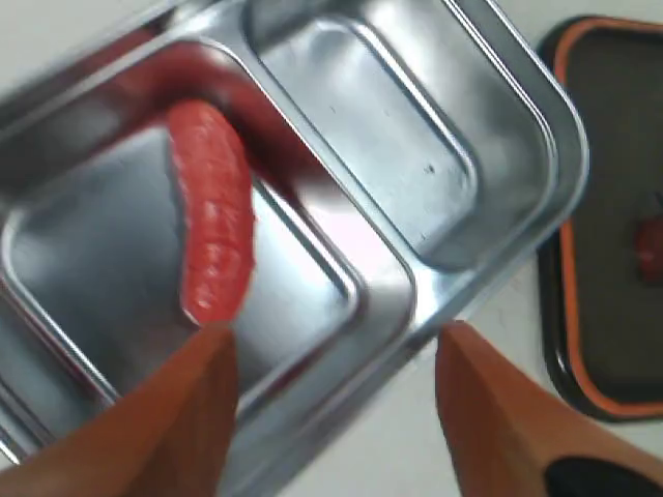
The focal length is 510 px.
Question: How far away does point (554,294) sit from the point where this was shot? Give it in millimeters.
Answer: roughly 252 millimeters

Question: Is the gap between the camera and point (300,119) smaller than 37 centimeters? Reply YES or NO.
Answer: YES

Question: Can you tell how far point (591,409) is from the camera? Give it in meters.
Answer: roughly 0.249 meters

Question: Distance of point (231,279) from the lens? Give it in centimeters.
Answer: roughly 19.6 centimeters

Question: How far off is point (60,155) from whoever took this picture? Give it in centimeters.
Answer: roughly 19.1 centimeters

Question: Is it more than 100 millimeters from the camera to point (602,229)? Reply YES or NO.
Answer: YES

